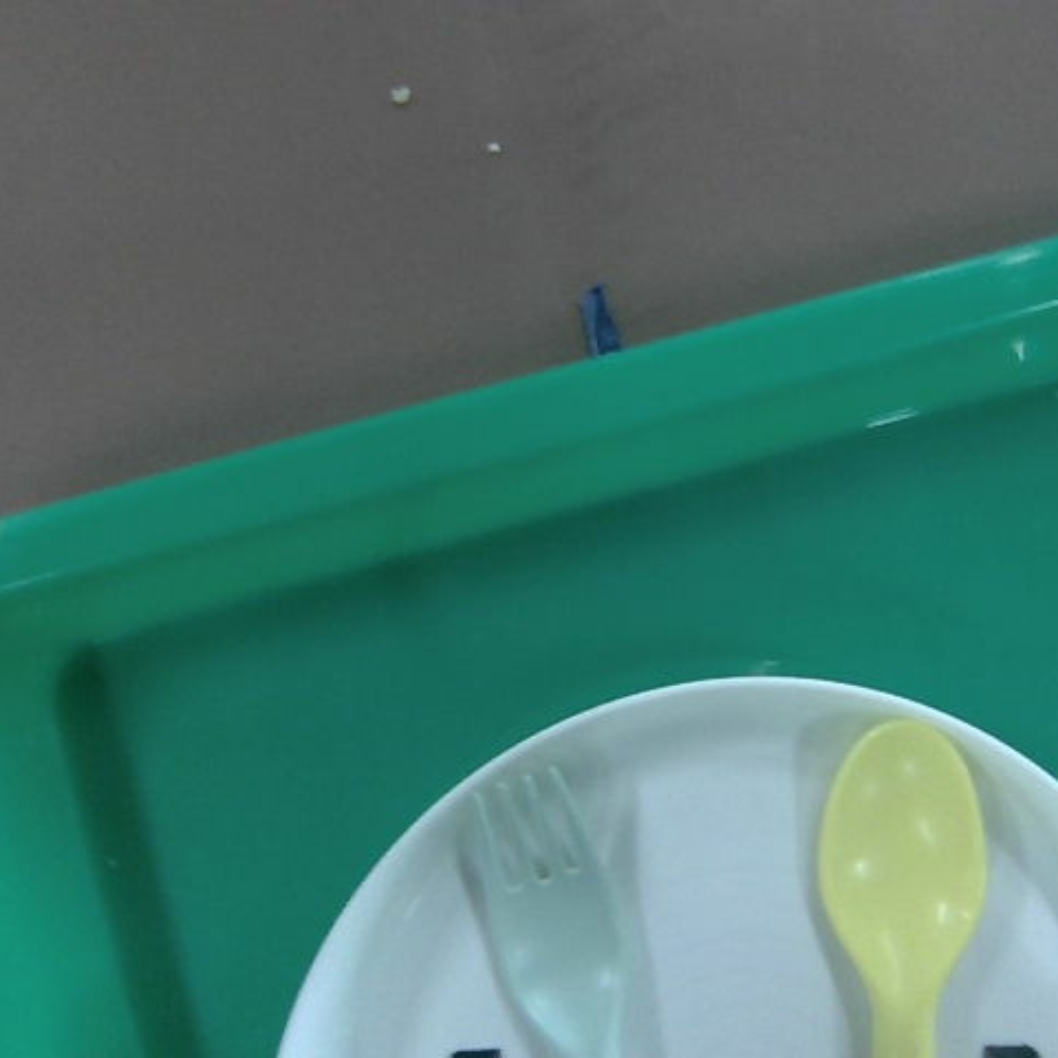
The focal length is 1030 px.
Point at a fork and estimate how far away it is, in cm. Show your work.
Location: (558, 935)
Endpoints: (488, 940), (615, 902)
Apparent size = sqrt((615 - 488)^2 + (940 - 902)^2) = 133 px
True size ≈ 2.7 cm
Distance from the camera = focal length * true size / apparent size = 1030 * 2.7 / 133 = 20.9 cm
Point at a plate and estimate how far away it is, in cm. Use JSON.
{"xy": [699, 781], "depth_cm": 21.8}
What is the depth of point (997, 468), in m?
0.23
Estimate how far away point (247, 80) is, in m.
0.23
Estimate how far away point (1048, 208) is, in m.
0.23
